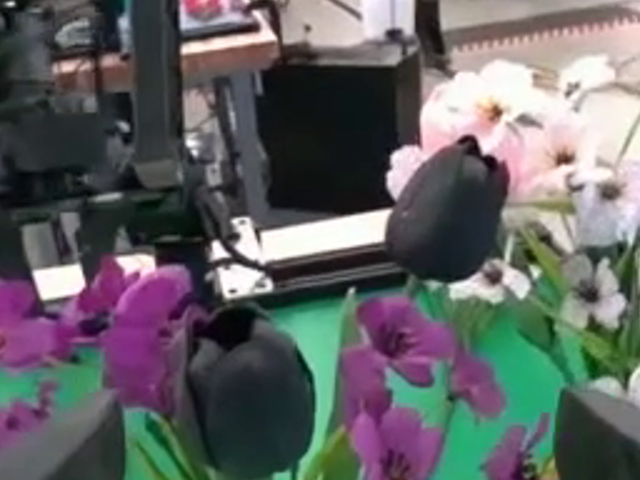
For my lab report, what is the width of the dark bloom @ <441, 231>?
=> 4.3cm
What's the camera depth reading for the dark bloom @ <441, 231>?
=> 25.0cm
